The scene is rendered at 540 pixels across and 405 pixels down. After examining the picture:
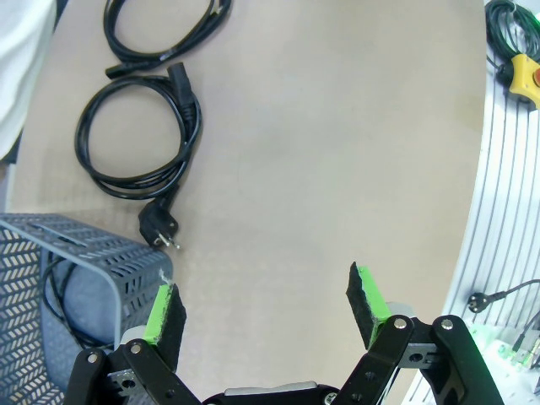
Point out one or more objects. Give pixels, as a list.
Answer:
- coiled cable [50,273]
- red button [523,74]
- grey lattice basket [94,252]

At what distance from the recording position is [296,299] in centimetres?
31.1

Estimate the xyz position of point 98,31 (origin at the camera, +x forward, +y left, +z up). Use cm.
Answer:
(31.7, 23.3, 23.6)

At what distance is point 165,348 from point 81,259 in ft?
0.477

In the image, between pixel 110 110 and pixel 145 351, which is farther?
pixel 110 110

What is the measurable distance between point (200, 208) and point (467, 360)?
11.10 inches

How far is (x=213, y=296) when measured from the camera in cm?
31.8

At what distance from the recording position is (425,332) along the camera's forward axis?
92 millimetres

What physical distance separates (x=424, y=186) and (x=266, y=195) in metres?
0.168

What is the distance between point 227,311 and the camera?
318 millimetres

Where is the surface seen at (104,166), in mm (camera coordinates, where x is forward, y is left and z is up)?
(323, 197, 48)

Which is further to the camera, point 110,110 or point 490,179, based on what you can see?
point 490,179

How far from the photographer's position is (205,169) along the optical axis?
0.313 m

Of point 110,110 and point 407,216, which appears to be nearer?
point 407,216

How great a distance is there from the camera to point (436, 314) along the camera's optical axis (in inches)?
11.78

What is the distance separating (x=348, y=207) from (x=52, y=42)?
473 mm

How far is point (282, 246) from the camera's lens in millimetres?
310

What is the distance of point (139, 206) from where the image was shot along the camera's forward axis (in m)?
0.321
